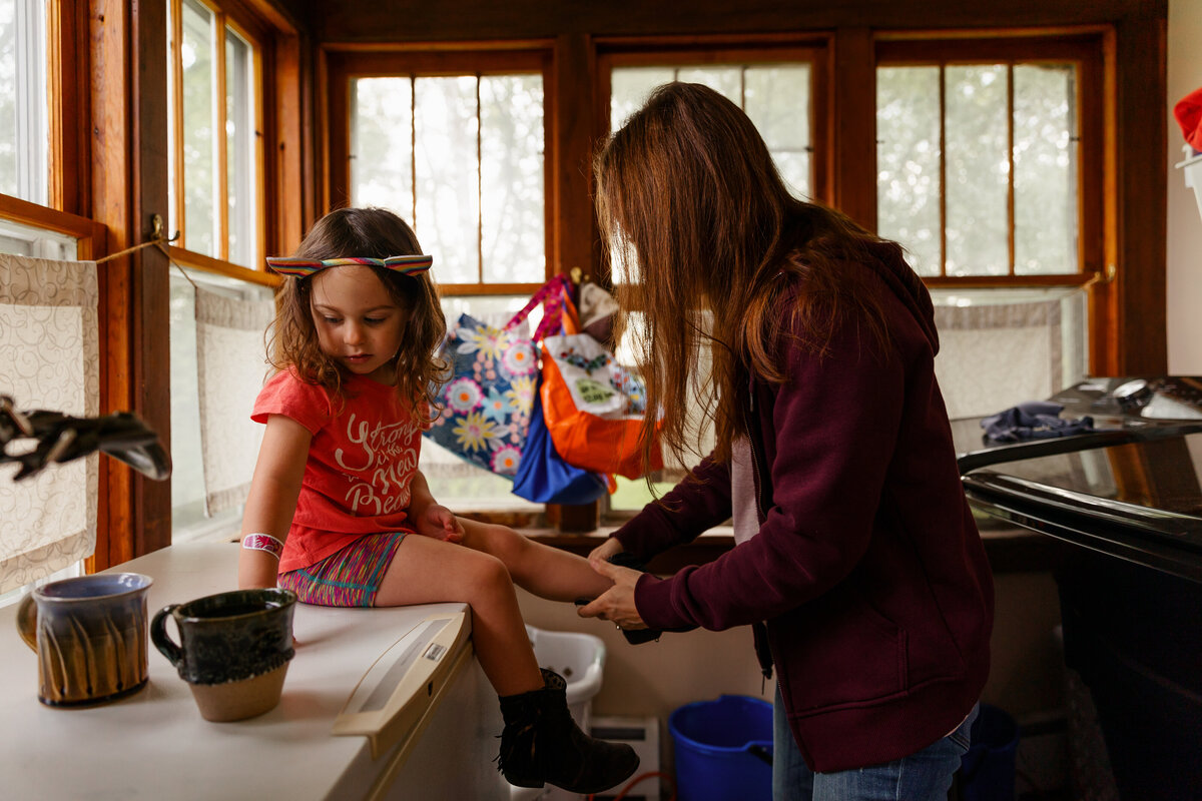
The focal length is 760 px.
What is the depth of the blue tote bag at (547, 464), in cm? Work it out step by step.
Edge pixels: (535, 399), (607, 492)
Actual span ≈ 32.5 cm
Span in the image = √((607 − 535)² + (492 − 399)²) = 118 px
Depth = focal length × actual span / span in the image = 760 × 32.5 / 118 = 209.3 cm
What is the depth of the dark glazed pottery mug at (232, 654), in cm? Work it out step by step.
Edge pixels: (150, 636), (293, 636)
Actual span ≈ 12.5 cm
Span in the image = 293 − 150 = 143 px
Depth = focal length × actual span / span in the image = 760 × 12.5 / 143 = 66.4 cm
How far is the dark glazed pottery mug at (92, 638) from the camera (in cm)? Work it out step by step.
Edge pixels: (16, 628), (148, 628)
Actual span ≈ 12.3 cm
Span in the image = 148 − 16 = 132 px
Depth = focal length × actual span / span in the image = 760 × 12.3 / 132 = 70.8 cm
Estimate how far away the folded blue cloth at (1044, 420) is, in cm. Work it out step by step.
Edge pixels: (983, 431), (1091, 417)
Actual span ≈ 25.4 cm
Span in the image = √((1091 − 983)² + (431 − 417)²) = 109 px
Depth = focal length × actual span / span in the image = 760 × 25.4 / 109 = 177.1 cm
